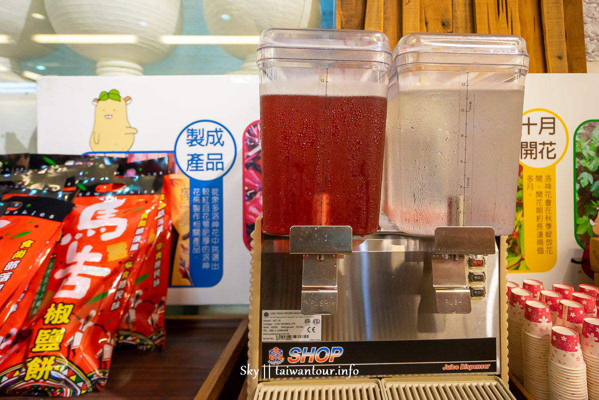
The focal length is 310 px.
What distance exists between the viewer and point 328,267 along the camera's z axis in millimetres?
651

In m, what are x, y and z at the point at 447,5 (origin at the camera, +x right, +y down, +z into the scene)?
(0.62, -0.81, 1.29)

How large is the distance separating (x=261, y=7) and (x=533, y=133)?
1.23 m

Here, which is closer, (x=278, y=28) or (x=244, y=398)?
(x=278, y=28)

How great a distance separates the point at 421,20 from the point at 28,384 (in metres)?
1.79

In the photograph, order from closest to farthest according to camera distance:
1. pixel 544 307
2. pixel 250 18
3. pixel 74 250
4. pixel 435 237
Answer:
1. pixel 435 237
2. pixel 544 307
3. pixel 74 250
4. pixel 250 18

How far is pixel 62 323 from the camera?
849 millimetres

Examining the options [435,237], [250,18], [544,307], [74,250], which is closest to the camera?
[435,237]

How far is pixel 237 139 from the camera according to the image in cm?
129

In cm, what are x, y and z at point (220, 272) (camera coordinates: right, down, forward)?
(-33, 30, 127)

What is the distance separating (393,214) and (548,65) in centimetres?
112

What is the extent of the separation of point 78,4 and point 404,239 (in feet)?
5.06

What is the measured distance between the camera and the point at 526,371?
82cm

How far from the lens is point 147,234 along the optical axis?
1016mm

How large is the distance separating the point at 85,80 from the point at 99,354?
41.9 inches

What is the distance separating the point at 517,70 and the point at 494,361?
2.20 ft

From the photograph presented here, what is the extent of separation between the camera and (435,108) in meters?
0.67

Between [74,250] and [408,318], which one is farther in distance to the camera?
[74,250]

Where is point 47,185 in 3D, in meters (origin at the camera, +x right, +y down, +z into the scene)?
(-0.84, -0.05, 1.03)

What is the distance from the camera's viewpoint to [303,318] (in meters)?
0.72

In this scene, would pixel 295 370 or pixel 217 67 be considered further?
pixel 217 67

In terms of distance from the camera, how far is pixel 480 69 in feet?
2.20

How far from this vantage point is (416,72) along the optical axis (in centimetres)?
67
